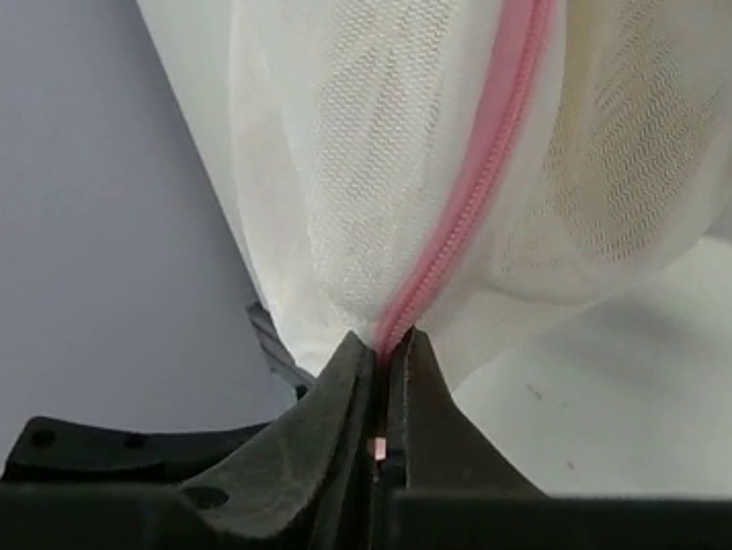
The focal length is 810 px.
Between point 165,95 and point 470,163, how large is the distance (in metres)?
0.598

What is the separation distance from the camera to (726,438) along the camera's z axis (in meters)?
0.274

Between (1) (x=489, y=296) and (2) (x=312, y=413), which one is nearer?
(2) (x=312, y=413)

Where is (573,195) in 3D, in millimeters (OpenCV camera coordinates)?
(38, -14, 143)

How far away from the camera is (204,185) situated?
2.348 ft

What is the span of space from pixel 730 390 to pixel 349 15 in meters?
0.191

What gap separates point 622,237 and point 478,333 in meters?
0.033

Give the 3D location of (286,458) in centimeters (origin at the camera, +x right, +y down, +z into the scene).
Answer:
(-0.8, 2.0, 8.8)

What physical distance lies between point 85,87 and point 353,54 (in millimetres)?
564

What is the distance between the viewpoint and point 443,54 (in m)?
0.125

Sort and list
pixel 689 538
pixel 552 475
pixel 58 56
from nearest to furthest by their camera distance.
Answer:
pixel 689 538 < pixel 552 475 < pixel 58 56

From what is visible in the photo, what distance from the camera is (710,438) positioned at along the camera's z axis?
28.2cm

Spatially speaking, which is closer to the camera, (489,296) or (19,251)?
(489,296)

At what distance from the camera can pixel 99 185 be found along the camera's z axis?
67.3cm

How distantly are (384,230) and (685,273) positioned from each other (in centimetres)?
15.3

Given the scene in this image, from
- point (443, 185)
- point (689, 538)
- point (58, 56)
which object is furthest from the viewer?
point (58, 56)

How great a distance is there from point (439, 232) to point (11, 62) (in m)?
0.584

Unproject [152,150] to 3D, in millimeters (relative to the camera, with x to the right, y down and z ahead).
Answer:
(-179, -105, 687)

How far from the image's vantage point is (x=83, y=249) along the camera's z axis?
68.1cm

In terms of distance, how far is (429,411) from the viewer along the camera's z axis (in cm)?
10.2

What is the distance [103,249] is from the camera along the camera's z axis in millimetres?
688

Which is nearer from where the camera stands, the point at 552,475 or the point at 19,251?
the point at 552,475

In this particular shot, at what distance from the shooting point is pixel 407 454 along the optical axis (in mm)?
88
